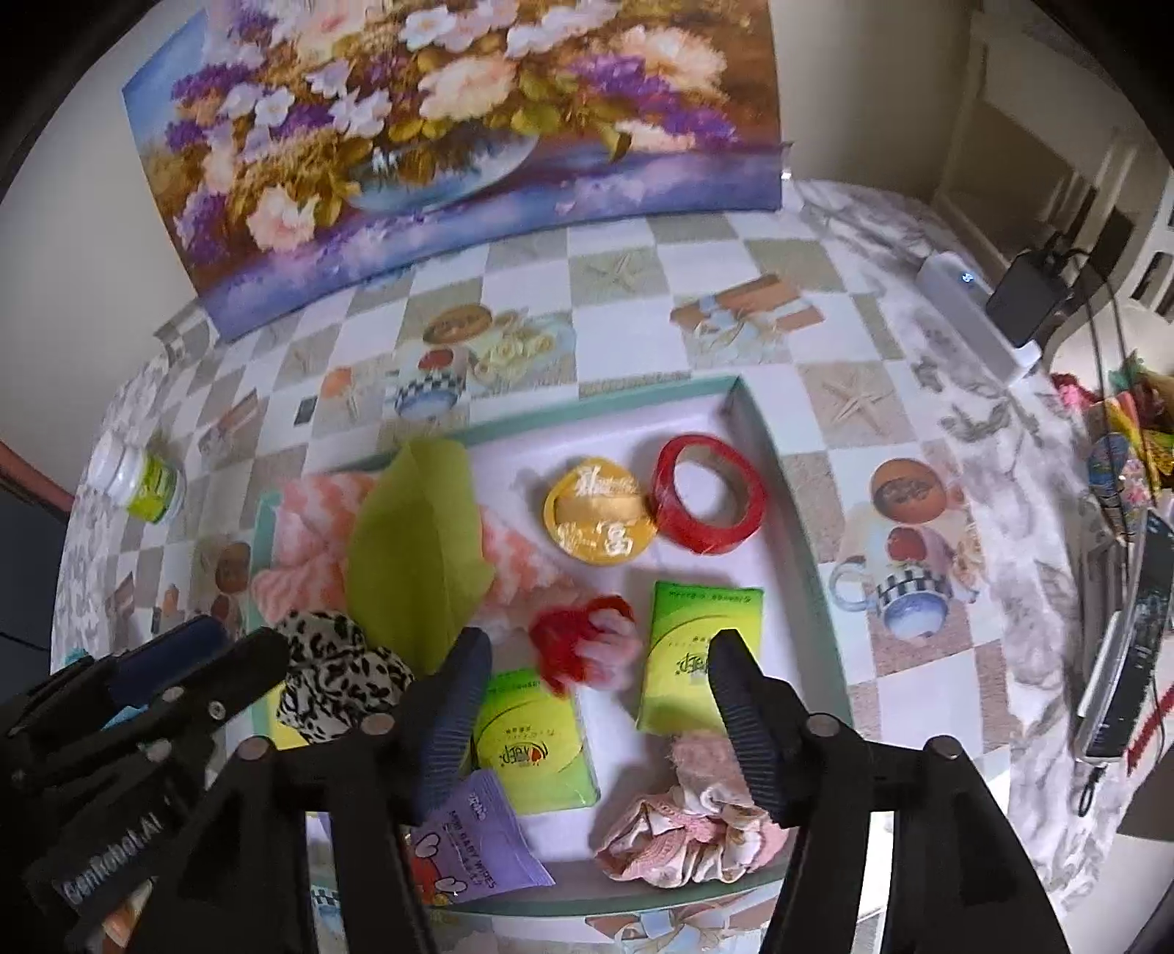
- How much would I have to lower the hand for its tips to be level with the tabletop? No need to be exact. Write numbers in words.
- eight centimetres
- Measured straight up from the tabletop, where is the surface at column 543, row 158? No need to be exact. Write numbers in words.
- six centimetres
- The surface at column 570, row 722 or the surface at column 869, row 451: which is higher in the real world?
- the surface at column 570, row 722
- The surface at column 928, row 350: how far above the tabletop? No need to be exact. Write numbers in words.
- zero centimetres
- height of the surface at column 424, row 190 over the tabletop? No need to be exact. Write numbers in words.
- six centimetres
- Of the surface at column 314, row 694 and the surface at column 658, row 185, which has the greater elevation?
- the surface at column 314, row 694
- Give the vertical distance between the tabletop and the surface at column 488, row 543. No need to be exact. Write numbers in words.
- two centimetres
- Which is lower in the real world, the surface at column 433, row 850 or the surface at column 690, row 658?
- the surface at column 690, row 658
